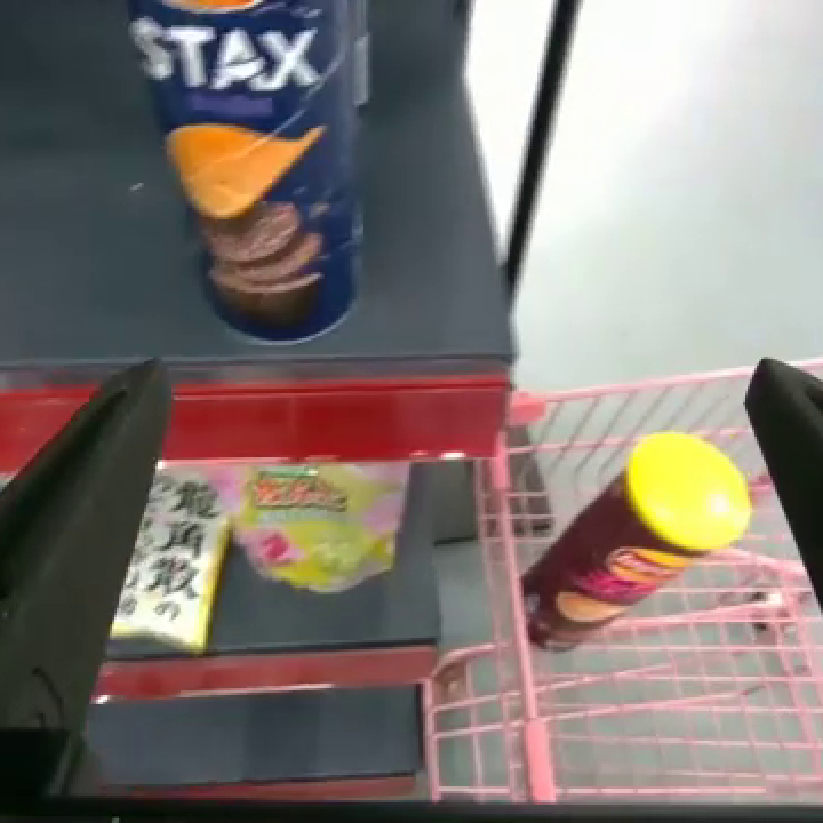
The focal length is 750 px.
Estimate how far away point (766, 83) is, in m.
2.045
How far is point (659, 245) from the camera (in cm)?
170.0
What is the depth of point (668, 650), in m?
1.117
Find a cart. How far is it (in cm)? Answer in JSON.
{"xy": [698, 709], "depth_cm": 108.4}
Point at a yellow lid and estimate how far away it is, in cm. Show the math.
Position in the image: (686, 481)
Edges: (629, 491), (746, 491)
Span in the image = 746 − 629 = 117 px
Actual span ≈ 6.5 cm
Depth = focal length × actual span ÷ span in the image = 750 × 6.5 ÷ 117 = 41.7 cm
